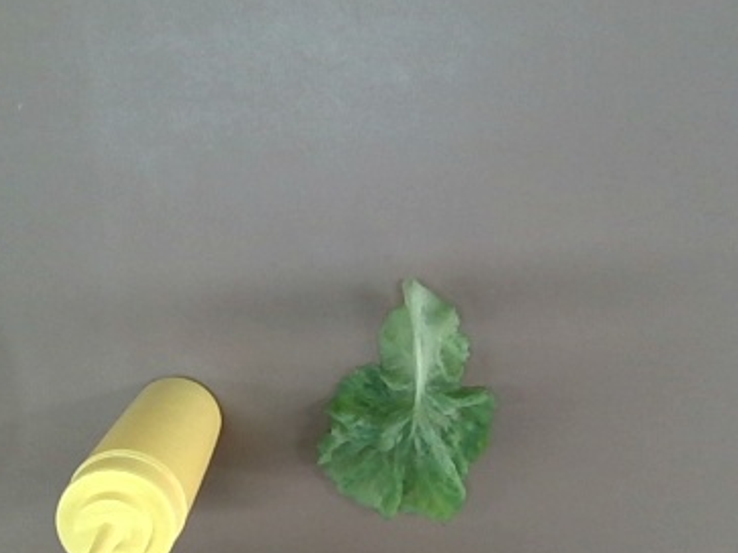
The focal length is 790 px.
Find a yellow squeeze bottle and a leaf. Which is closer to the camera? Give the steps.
Yellow squeeze bottle: at (125, 503), depth ~ 38.8 cm
Leaf: at (401, 446), depth ~ 54.7 cm
Depths: 38.8 < 54.7
Answer: yellow squeeze bottle
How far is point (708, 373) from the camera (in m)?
0.552
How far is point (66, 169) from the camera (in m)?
0.515
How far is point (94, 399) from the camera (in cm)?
55.4
